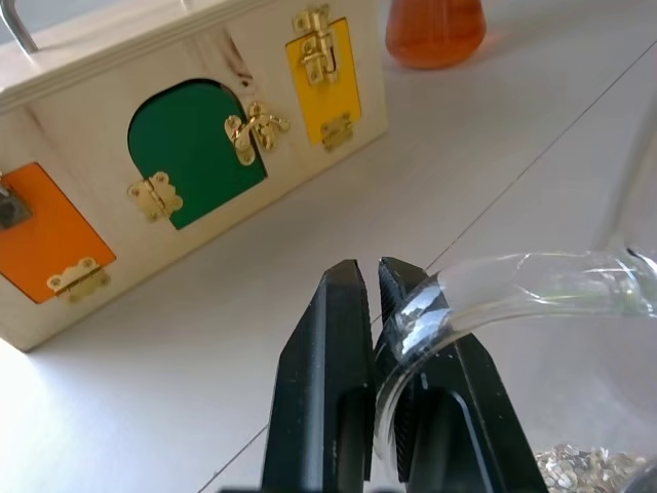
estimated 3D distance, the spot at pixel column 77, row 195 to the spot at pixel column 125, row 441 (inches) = 5
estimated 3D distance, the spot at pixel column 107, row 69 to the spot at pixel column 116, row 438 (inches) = 7
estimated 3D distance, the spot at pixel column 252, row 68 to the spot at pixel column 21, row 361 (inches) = 8
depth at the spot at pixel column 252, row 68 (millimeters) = 229
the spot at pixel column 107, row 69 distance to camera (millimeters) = 188
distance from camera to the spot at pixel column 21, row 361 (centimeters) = 23
